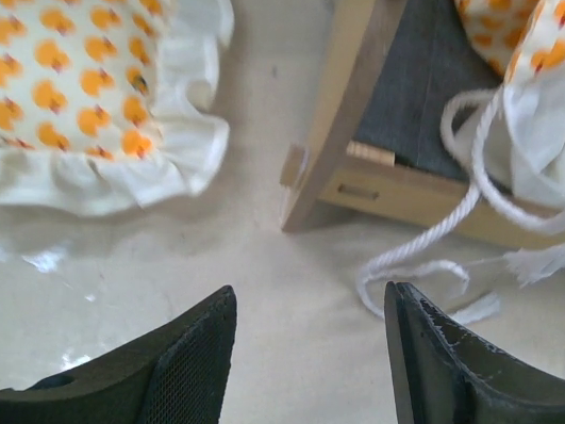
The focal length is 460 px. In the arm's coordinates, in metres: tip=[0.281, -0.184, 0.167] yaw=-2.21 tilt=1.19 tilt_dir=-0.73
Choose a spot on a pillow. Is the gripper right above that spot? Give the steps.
Pillow: at (51, 56)
Going straight down, the gripper lands at: (274, 332)
Gap right in the image ~ -0.131 m
Gap up in the image ~ 0.132 m
Image right, in the arm's axes = (cos(yaw), sin(yaw)) = (cos(-2.21), sin(-2.21)) = (-0.597, -0.803)
Image up, in the arm's axes = (-sin(yaw), cos(yaw)) = (0.803, -0.597)
Move = gap right * image right + gap up * image up = -0.131 * (-0.597, -0.803) + 0.132 * (0.803, -0.597) = (0.184, 0.026) m
New position = tip + move = (0.281, -0.184) + (0.184, 0.026) = (0.465, -0.158) m
Length of the move = sqrt(0.184**2 + 0.026**2) = 0.186 m
Lined up (within 0.02 m)? 0.186 >= 0.02, so no
